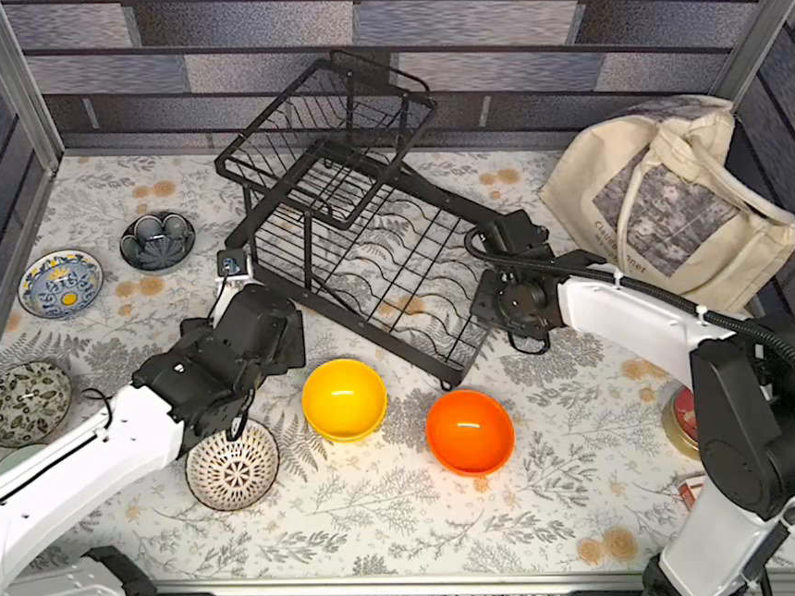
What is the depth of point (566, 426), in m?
0.910
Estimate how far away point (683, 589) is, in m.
0.642
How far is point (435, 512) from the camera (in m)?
0.843
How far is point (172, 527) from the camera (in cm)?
82.8
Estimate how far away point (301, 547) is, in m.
0.814
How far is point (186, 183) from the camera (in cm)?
119.4
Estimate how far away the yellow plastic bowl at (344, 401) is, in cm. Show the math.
Physical span: about 11.5 cm
Opposite edges: (301, 401), (387, 401)
Span in the image = 387 - 301 = 86 px
Focal length: about 670 px
Distance from the camera = focal length * physical span / span in the image = 670 * 11.5 / 86 = 89.6 cm
